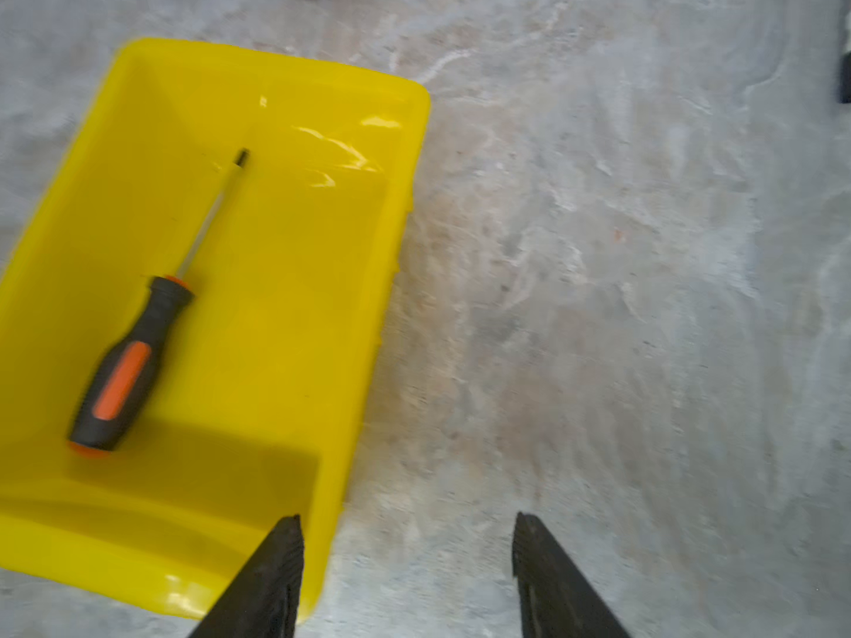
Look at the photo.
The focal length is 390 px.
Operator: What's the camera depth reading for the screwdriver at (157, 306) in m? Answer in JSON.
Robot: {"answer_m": 0.234}
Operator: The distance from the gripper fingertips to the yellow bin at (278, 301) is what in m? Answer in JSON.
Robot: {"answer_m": 0.194}
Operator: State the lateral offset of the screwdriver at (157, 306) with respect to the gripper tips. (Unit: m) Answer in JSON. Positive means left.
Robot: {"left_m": 0.155}
